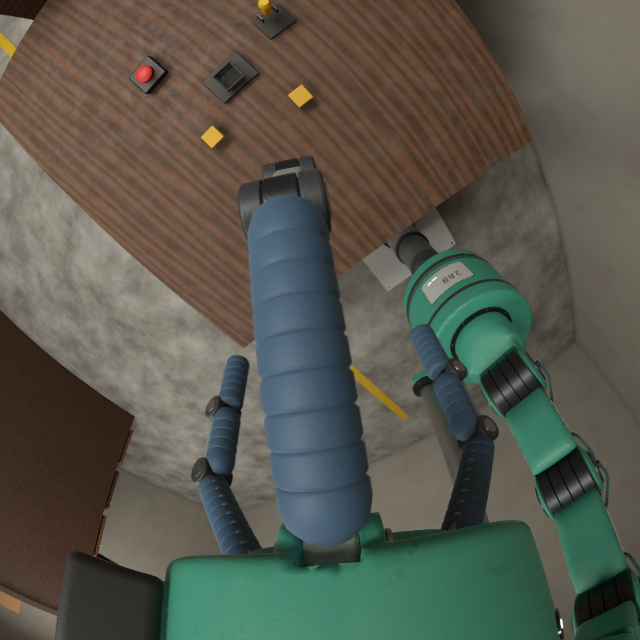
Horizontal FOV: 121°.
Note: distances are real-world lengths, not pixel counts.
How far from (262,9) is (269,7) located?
27 mm

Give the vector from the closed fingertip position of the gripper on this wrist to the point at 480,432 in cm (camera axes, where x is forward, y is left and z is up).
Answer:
(-5.3, -7.6, -6.3)

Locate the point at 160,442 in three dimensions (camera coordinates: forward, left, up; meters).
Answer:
(3.058, 1.900, -1.459)

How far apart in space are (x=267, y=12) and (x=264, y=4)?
2.12 inches

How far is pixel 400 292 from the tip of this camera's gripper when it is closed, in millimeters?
1987

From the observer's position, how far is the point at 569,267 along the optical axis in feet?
6.485

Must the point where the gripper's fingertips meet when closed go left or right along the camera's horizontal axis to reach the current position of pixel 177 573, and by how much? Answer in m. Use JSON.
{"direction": "left", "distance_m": 0.028}

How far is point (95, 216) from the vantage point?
2.612ft

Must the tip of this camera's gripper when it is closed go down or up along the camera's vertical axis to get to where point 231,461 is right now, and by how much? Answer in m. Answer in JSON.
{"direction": "down", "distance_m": 0.082}

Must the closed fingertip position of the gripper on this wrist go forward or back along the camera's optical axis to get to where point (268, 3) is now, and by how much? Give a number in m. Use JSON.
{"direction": "forward", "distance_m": 0.250}

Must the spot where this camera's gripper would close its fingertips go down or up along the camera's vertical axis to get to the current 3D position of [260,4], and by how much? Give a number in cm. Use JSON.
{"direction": "up", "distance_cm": 73.8}

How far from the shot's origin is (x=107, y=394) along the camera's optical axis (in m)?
2.539

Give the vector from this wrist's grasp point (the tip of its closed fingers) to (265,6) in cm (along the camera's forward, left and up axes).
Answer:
(25.6, 13.0, 73.5)

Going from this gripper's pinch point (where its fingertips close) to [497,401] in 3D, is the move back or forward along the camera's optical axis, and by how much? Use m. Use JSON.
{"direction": "forward", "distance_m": 0.384}

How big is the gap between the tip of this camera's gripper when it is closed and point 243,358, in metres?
0.064

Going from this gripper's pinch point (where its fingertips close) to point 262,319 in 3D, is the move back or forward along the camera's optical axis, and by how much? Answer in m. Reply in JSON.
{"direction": "back", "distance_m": 0.129}

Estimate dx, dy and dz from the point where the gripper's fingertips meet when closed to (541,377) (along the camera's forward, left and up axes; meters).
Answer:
(0.346, -0.476, -0.134)

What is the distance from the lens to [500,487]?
7.548ft

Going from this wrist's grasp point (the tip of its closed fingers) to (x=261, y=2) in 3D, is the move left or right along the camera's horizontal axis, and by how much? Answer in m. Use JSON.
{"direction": "left", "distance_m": 0.138}
